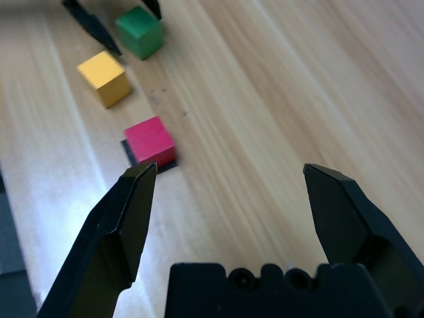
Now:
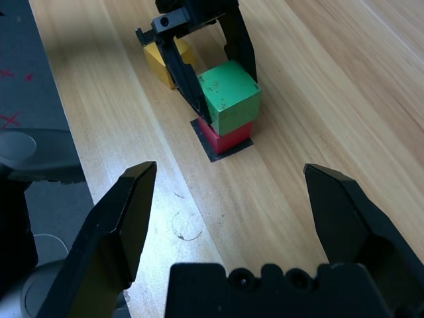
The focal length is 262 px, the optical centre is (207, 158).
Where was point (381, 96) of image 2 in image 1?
[294, 127]
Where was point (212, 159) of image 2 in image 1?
hidden
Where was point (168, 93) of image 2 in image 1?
[102, 112]
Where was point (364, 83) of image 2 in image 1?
[280, 114]
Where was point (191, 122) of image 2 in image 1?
[121, 141]
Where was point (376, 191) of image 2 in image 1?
[281, 211]
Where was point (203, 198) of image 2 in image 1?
hidden
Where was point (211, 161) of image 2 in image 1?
hidden
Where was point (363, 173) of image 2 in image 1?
[272, 195]
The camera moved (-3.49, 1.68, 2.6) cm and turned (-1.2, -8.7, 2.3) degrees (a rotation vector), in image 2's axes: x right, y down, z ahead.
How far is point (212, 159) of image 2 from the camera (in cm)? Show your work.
Same point in image 1: hidden, so can't triangulate
Depth ≈ 26.7 cm
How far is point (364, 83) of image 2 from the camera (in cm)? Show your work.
Same point in image 1: (280, 114)
Lens distortion: small
Corrected for the turn = (280, 114) rotated by (1.2, 8.7, -2.3) degrees = (323, 102)
Shift in x = 323 - 364 = -41 px
Pixels from centre = 323 - 207 = 116 px
Depth = (focal length · move right - pixels from centre · move ahead) / shift = (262 · (-3.49) - 116 · 2.6) / (-41) = (-914.38 - 301.6) / (-41) = -1215.98 / (-41) = 29.7 cm
